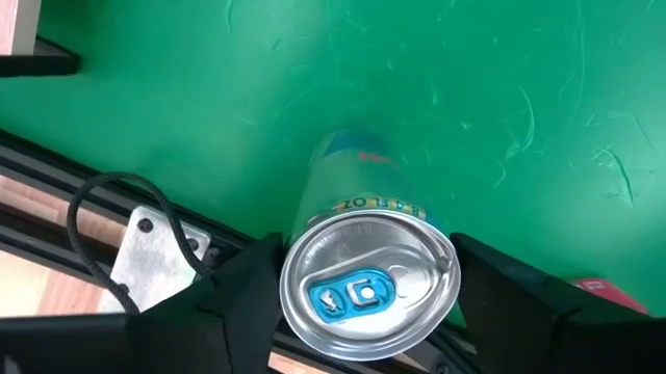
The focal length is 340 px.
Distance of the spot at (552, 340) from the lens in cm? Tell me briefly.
The depth of the spot at (552, 340) is 6.2 cm.
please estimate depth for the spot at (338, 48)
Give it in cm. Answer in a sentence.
The distance between the camera and the spot at (338, 48) comes out to 19.7 cm.
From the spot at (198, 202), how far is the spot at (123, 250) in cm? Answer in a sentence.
The distance from the spot at (198, 202) to the spot at (123, 250) is 5.3 cm.
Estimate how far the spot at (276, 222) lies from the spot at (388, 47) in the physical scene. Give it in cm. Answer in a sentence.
The distance separating the spot at (388, 47) and the spot at (276, 222) is roughly 13.2 cm.
